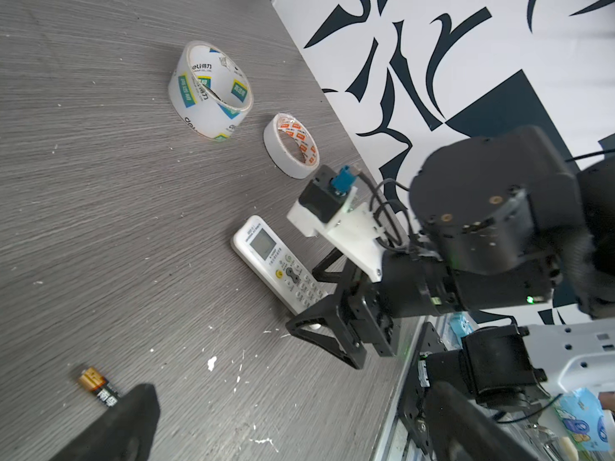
Supposing the image were spun a quarter turn twice, would the battery at <92, 380> lie to the right or left of the remote control? right
With y measured downward from the top of the image, whose center has the higher y number, the battery at <92, 380> or the remote control? the battery
If I tell you to grab whichever is farther right in the image, which do you take, the battery at <92, 380> or the remote control? the remote control
